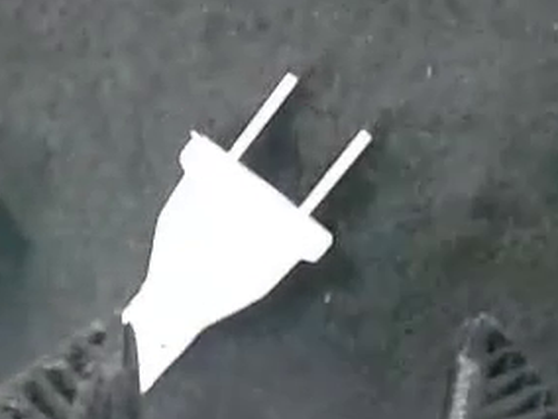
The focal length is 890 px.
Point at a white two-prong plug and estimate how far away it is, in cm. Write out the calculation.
Position in the image: (228, 242)
Edge pixels: (179, 161), (274, 286)
Size in the image = √((274 − 179)² + (286 − 161)²) = 157 px
True size ≈ 2.3 cm
Depth = focal length × true size / size in the image = 890 × 2.3 / 157 = 13.0 cm
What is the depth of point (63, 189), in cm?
13.6
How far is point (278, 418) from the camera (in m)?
0.137
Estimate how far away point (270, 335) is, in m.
0.136
